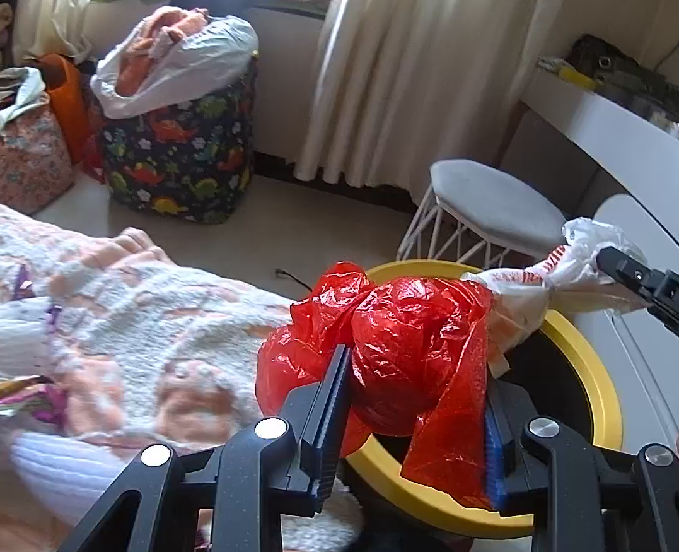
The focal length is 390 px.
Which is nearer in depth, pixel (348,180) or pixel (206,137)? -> Pixel (206,137) is the nearer one.
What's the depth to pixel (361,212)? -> I'd say 1.451 m.
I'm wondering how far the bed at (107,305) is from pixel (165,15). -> About 0.987 m, straight-line.
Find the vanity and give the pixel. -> (624,134)
